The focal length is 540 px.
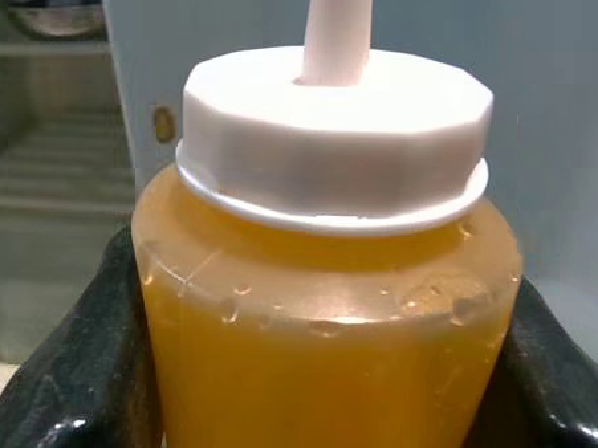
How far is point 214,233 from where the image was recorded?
6.1cm

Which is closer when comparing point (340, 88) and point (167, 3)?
point (340, 88)

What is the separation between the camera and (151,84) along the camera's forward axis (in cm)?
20.3

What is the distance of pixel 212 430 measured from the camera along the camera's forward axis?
0.209 ft

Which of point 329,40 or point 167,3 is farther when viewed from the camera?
point 167,3

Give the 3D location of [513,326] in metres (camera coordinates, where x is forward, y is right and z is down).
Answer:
(0.066, 0.026, 0.012)

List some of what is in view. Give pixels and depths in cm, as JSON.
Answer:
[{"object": "white nozzle cap", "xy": [336, 133], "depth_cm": 5.4}, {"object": "squeeze bottle", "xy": [322, 353], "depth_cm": 5.4}]

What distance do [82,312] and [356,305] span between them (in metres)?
0.03

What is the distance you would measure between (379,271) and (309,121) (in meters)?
0.02

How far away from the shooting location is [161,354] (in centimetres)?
6.4

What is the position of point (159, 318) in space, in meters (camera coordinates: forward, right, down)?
(0.062, -0.017, 0.011)

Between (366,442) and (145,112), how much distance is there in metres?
0.18

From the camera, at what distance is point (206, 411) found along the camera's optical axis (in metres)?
0.06

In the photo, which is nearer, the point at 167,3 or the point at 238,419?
the point at 238,419

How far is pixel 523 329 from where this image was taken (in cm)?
6.6

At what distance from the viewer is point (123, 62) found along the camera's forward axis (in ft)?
0.64

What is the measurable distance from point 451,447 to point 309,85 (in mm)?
48

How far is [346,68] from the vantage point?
62 millimetres
